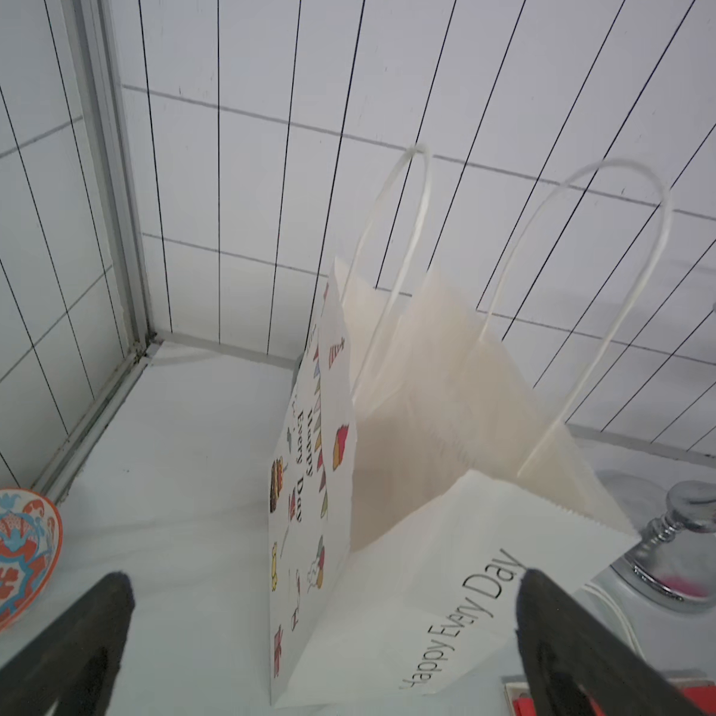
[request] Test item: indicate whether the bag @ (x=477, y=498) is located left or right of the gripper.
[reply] Right
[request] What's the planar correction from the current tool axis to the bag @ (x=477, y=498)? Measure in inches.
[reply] 2.5in to the right, then 1.0in down
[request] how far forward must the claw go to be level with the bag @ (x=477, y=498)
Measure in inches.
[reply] 2.0in
